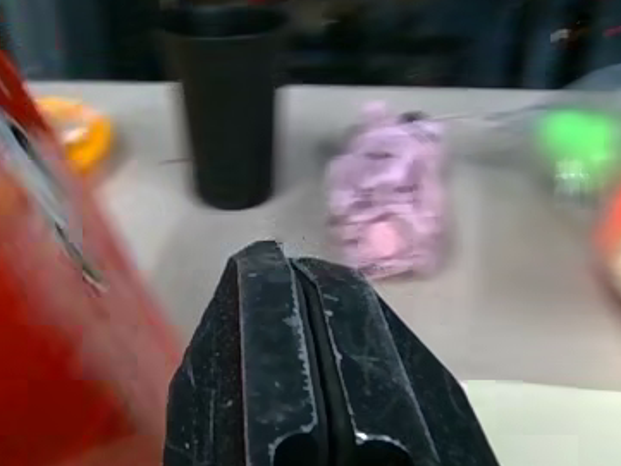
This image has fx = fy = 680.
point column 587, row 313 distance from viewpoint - 13.5in
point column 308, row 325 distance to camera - 3.0in
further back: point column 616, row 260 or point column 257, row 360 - Point column 616, row 260
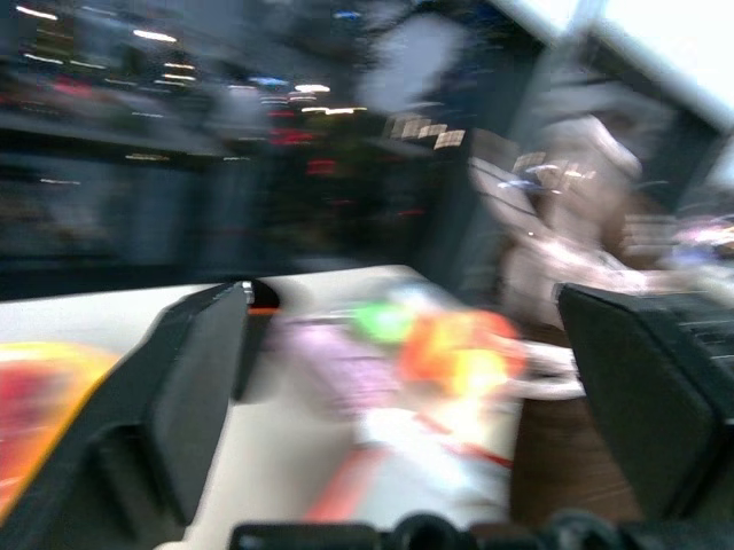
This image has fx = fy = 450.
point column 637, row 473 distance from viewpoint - 2.9in
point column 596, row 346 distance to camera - 3.5in
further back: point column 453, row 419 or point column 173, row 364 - Point column 453, row 419
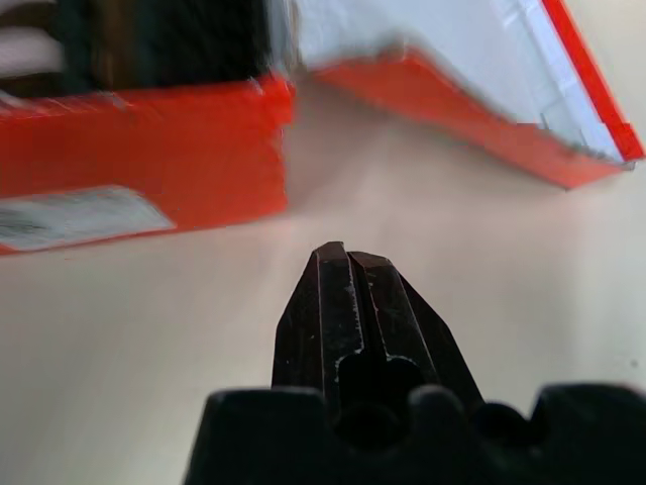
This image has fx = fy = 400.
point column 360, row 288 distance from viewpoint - 3.0in
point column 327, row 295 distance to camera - 2.9in
